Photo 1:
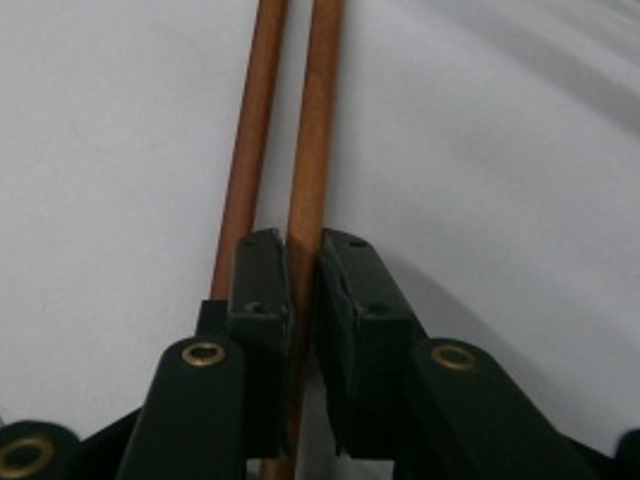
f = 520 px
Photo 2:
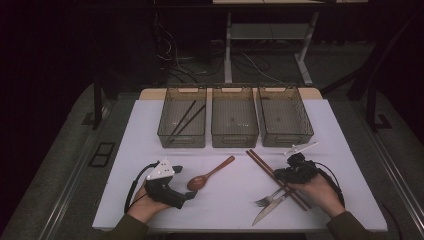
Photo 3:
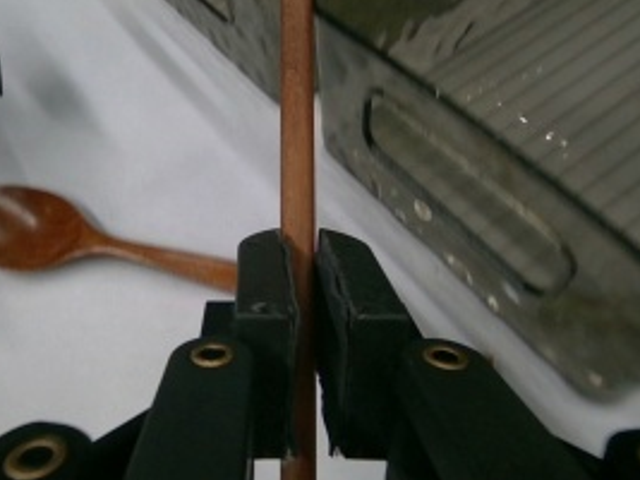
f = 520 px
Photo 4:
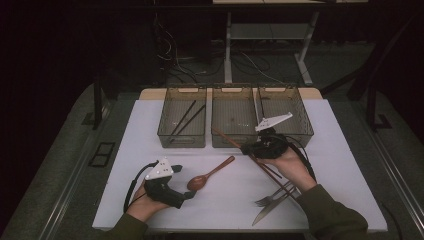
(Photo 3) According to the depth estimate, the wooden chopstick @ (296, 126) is 10 cm from the camera.
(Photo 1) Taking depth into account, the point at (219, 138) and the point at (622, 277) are 9 cm apart.
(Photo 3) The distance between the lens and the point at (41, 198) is 22 cm.
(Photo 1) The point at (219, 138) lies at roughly 13 cm from the camera.
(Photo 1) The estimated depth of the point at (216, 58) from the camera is 13 cm.
